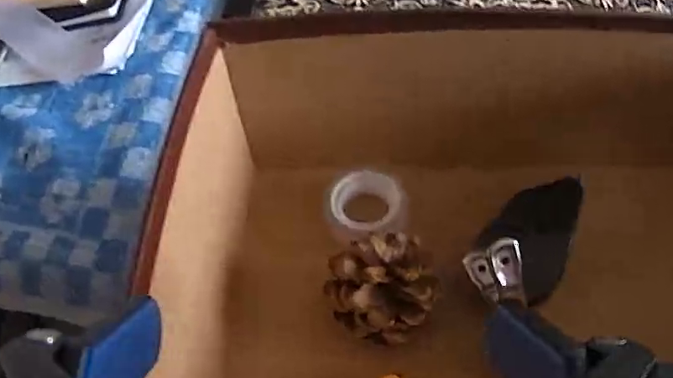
Operator: Assuming the camera doesn't move, which way should the box near (669, 113) be pushed sideways so it sits in the horizontal centre of the image?
Robot: left
Operator: The box near (669, 113) is the destination. Which way should the pinecone be pushed: left or right?
Robot: right
Operator: can you tell me if the box near (669, 113) is down or up from the pinecone in the picture?
Robot: up
